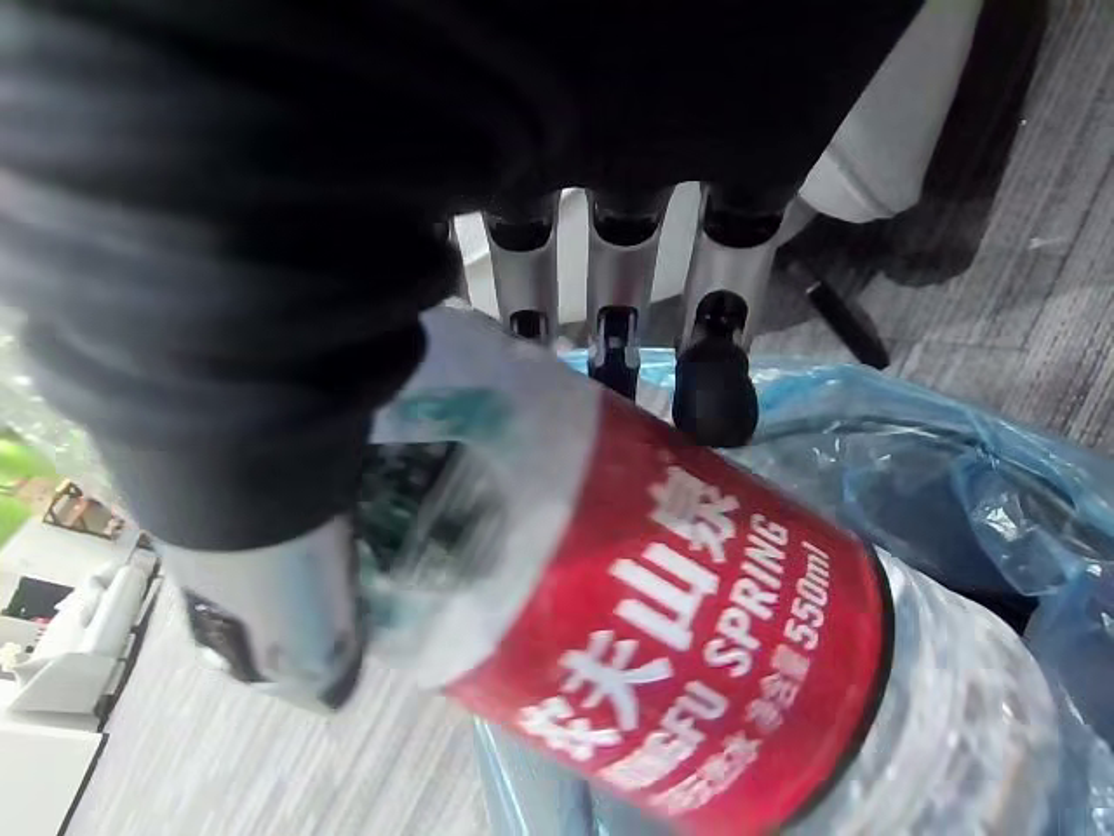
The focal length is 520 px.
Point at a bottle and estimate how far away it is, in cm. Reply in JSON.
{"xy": [613, 593], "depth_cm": 7.9}
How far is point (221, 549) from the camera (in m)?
0.061
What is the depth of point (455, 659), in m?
0.079
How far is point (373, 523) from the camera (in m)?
0.078
